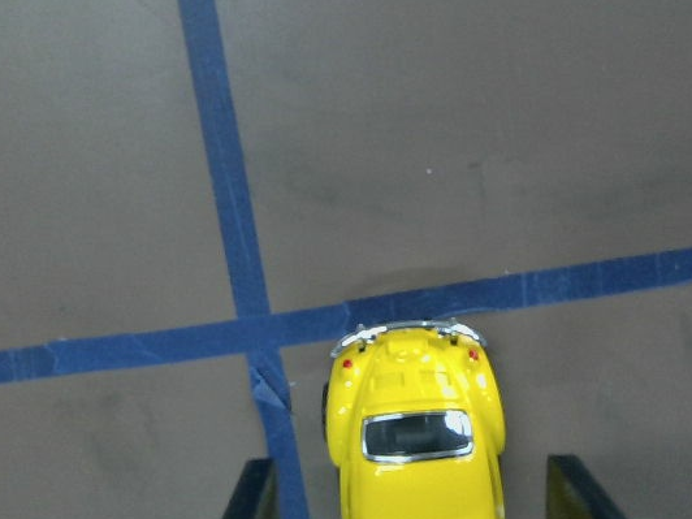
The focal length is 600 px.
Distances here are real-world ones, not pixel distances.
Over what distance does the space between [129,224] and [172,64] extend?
0.154ft

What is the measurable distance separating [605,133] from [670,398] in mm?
78

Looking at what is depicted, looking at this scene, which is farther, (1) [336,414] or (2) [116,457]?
(2) [116,457]

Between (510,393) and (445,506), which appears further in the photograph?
(510,393)

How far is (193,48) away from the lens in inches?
6.64

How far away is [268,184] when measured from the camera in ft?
0.56

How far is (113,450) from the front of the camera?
185 mm

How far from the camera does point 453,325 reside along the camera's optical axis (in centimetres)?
16.7

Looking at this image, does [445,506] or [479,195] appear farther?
[479,195]

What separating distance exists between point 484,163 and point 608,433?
86 millimetres

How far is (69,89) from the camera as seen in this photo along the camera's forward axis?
6.82 inches

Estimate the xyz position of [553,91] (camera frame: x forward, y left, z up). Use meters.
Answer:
(0.161, -0.056, 0.046)

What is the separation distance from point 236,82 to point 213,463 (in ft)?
0.37

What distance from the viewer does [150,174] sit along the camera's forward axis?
0.571 ft

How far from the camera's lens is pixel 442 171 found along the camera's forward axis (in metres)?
0.17

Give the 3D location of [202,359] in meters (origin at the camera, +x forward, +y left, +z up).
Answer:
(0.179, 0.042, -0.030)

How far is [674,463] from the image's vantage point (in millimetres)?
169

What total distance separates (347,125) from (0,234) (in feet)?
0.35

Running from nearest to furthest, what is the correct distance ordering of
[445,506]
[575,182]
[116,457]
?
[445,506], [575,182], [116,457]

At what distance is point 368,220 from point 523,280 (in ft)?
0.15

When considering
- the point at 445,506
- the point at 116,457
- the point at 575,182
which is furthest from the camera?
the point at 116,457

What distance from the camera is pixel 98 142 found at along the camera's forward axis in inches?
6.86

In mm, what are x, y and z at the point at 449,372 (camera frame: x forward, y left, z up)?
(152, -26, -29)
